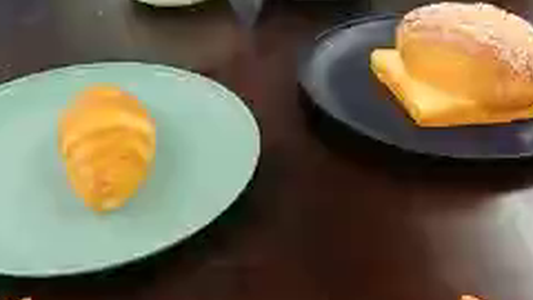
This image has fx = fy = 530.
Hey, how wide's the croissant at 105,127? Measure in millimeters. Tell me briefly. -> The croissant at 105,127 measures 62 mm across.
